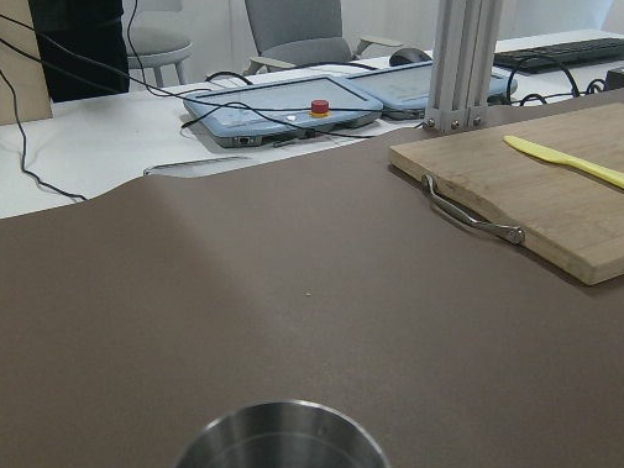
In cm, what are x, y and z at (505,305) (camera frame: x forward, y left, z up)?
(36.4, -12.2, -4.5)

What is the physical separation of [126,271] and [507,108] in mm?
511

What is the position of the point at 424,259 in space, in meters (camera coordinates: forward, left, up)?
(0.411, -0.080, -0.019)

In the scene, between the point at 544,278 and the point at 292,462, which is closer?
the point at 292,462

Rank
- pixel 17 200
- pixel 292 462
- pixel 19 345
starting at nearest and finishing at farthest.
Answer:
1. pixel 292 462
2. pixel 19 345
3. pixel 17 200

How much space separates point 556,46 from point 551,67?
0.159 meters

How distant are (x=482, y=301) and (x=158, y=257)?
0.224 metres

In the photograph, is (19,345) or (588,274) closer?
(19,345)

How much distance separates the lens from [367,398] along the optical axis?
295 millimetres

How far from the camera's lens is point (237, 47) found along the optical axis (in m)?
2.434

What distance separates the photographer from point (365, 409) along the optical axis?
289mm

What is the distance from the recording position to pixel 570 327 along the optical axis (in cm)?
34.6

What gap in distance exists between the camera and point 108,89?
1285mm

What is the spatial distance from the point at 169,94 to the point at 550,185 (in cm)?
83.1

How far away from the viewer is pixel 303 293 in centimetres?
37.4

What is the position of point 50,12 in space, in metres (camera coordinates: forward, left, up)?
(1.212, 0.558, 0.471)

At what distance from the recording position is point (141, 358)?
0.319m

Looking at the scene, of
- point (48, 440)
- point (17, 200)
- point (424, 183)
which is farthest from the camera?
point (17, 200)

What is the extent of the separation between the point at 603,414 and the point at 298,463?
0.528ft

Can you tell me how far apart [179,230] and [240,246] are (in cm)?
5.5

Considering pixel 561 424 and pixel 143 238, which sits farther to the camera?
pixel 143 238

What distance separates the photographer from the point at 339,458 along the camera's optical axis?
22.4cm

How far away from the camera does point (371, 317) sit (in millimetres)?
353
